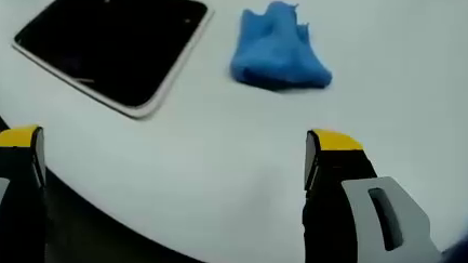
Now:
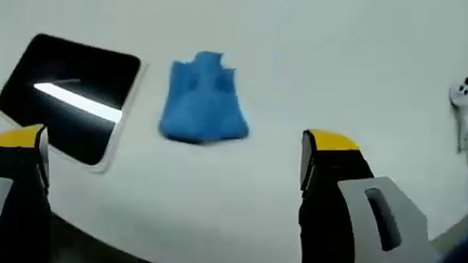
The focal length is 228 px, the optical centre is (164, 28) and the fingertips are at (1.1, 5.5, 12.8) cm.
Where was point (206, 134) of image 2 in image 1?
[290, 73]
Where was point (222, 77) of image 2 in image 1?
[297, 28]
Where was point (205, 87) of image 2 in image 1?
[284, 30]
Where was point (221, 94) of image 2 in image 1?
[299, 41]
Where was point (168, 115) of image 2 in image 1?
[241, 53]
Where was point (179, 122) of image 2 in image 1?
[258, 58]
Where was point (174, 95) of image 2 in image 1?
[247, 37]
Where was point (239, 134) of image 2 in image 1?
[323, 80]
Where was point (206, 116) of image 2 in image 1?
[290, 54]
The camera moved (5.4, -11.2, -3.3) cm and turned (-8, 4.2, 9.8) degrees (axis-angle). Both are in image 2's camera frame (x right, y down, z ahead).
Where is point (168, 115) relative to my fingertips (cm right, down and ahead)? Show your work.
Match in image 1: (241, 53)
Lens distortion: small
With the camera's turn undone = (241, 53) rotated by (8, -4.2, -9.8) degrees = (223, 9)
Disparity in y = 9 - 115 = -106 px
Pixels from centre = 9 - 28 = -19 px
Depth = (focal length * move down - pixels from centre * move ahead) / disparity = (228 * (-11.2) - (-19) * (-3.3)) / (-106) = (-2553.6 - 62.7) / (-106) = -2616.3 / (-106) = 24.7 cm
Right of the camera ≈ 0.4 cm
Down from the camera ≈ 9.8 cm
From the fingertips = (right, down, depth) - fingertips = (0.4, 9.8, 24.7) - (1.1, 5.5, 12.8) = (-0.7, 4.3, 11.9) cm
Between the fingers? no
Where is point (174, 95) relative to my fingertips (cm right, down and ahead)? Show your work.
Match in image 1: (247, 37)
Lens distortion: small
With the camera's turn undone = (247, 37) rotated by (8, -4.2, -9.8) degrees = (227, -7)
Disparity in y = -7 - 95 = -102 px
Pixels from centre = -7 - 28 = -35 px
Depth = (focal length * move down - pixels from centre * move ahead) / disparity = (228 * (-11.2) - (-35) * (-3.3)) / (-102) = (-2553.6 - 115.5) / (-102) = -2669.1 / (-102) = 26.2 cm
Right of the camera ≈ 1.2 cm
Down from the camera ≈ 8.0 cm
From the fingertips = (right, down, depth) - fingertips = (1.2, 8.0, 26.2) - (1.1, 5.5, 12.8) = (0.1, 2.5, 13.4) cm
Between the fingers? no
